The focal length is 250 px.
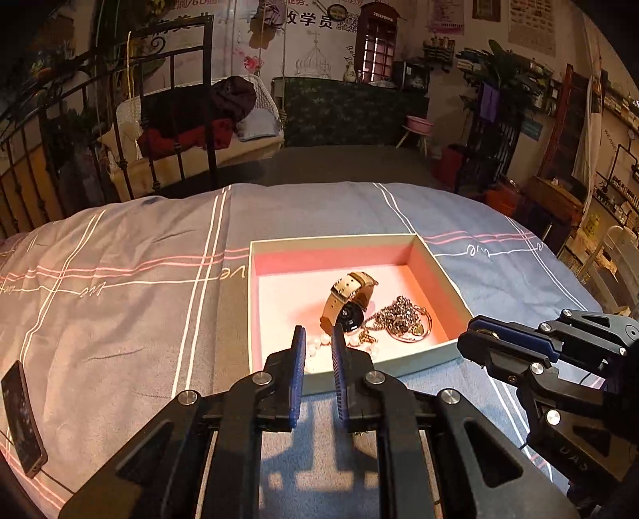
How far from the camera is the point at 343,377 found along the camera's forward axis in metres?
0.081

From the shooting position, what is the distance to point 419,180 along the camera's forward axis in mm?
1899

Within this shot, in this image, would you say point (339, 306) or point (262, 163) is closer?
point (339, 306)

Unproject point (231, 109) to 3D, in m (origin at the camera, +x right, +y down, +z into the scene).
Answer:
(-0.551, -1.010, 1.236)

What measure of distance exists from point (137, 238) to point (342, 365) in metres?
0.409

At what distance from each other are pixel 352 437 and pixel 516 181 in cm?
282.5

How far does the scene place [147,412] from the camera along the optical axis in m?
0.152

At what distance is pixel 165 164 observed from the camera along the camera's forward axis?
41.22 inches

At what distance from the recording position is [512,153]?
69.36 inches

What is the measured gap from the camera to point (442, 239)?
1.197 feet

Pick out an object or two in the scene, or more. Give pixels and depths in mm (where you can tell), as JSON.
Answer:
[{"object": "silver chain", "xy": [403, 319]}, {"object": "phone", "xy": [20, 419]}, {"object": "tan-strap watch", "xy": [348, 300], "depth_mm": 203}]

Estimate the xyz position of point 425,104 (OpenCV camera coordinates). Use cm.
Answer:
(137.2, -212.8, 242.0)

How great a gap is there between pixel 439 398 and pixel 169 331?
0.258 m

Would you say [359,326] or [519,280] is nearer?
[359,326]

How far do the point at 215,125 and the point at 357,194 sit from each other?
1217 mm

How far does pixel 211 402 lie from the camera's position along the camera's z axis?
0.068m

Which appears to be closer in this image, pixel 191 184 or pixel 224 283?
pixel 224 283

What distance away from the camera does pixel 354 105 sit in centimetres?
215.4
